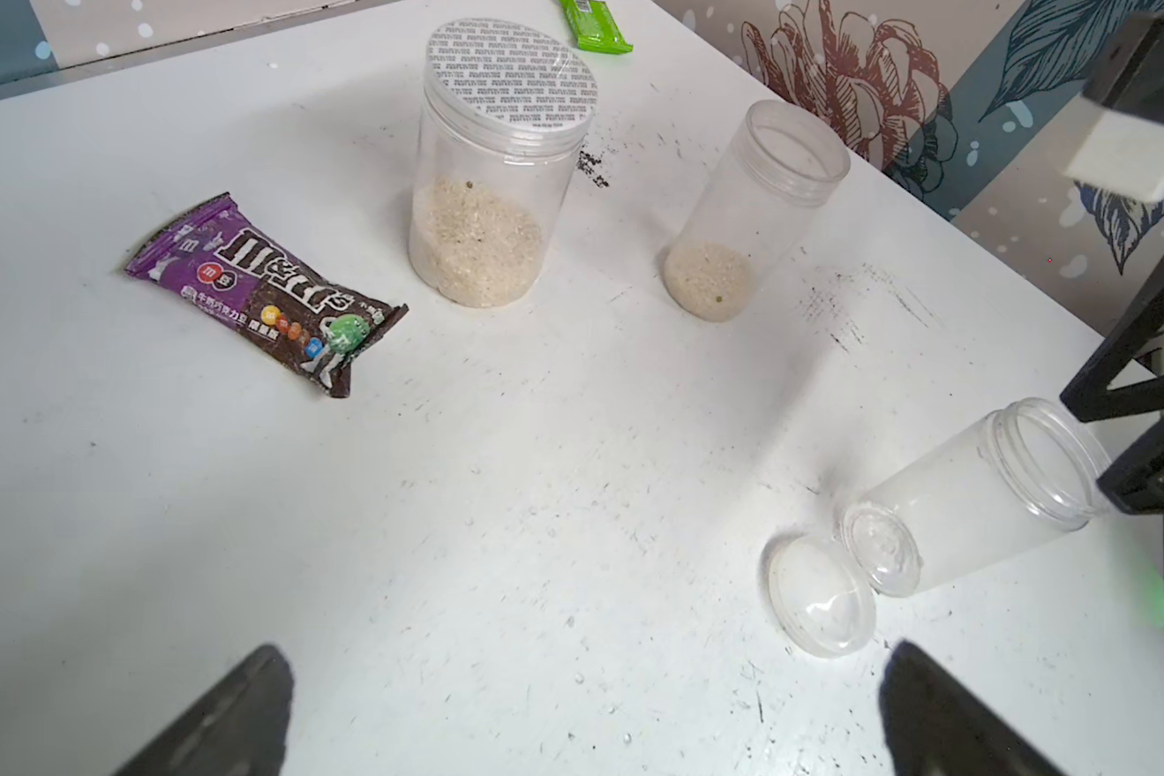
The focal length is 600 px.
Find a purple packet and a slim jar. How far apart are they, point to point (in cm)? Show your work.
Purple packet: pixel (206, 257), depth ~ 29.7 cm
Slim jar: pixel (783, 164), depth ~ 31.5 cm
Gap in the image plane ~ 29.7 cm
Depth gap = 31.5 - 29.7 = 1.8 cm
Total distance = sqrt(gap in the image plane**2 + depth gap**2) = sqrt(29.7**2 + 1.8**2) = 29.8 cm
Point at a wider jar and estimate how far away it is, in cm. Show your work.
Location: (506, 84)
Edges: (418, 156), (573, 171)
Apparent size = sqrt((573 - 418)**2 + (171 - 156)**2) = 156 px
Physical size ~ 7.7 cm
Distance = focal length * physical size / apparent size = 600 * 7.7 / 156 = 29.6 cm
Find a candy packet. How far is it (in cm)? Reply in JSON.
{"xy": [589, 14], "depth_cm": 57.2}
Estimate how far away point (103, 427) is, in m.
0.256
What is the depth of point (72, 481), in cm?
24.2
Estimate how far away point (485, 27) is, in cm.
29.9
